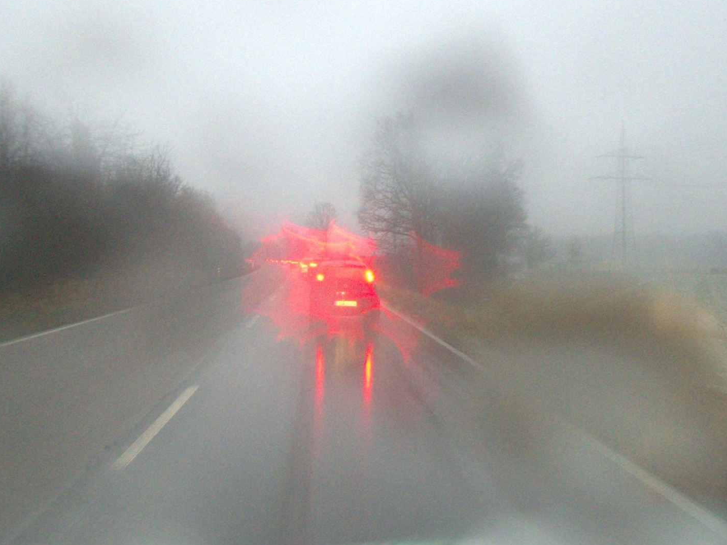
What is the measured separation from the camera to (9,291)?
84.8 feet

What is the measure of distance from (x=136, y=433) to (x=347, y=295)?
11564 millimetres

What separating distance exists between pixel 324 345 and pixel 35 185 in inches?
637

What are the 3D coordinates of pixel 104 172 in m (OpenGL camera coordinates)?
(-12.81, 4.74, -40.81)

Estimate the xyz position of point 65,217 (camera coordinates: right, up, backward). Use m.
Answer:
(-12.59, 2.21, -34.82)

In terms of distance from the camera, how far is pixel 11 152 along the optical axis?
3071 centimetres

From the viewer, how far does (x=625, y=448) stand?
7025mm

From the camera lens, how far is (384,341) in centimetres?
1863

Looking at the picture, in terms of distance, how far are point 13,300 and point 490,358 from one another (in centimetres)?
1674

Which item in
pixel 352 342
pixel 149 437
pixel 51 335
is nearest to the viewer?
pixel 149 437

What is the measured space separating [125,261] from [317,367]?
24.7 meters

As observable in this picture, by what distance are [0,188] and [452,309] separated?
15599 mm

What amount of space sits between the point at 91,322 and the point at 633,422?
14.5 meters

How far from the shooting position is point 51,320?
1993 cm

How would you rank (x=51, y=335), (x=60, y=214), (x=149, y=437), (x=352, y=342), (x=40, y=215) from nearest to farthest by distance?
(x=149, y=437)
(x=51, y=335)
(x=352, y=342)
(x=40, y=215)
(x=60, y=214)

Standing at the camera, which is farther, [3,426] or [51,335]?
[51,335]

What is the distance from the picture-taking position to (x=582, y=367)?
1197 cm

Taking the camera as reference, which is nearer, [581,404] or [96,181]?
[581,404]

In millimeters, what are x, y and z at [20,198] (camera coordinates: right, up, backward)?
(-12276, 2524, -29467)

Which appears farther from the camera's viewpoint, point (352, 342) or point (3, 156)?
point (3, 156)

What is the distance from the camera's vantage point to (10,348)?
13999 millimetres

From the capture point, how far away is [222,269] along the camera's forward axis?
57.6m

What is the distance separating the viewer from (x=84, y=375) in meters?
10.5
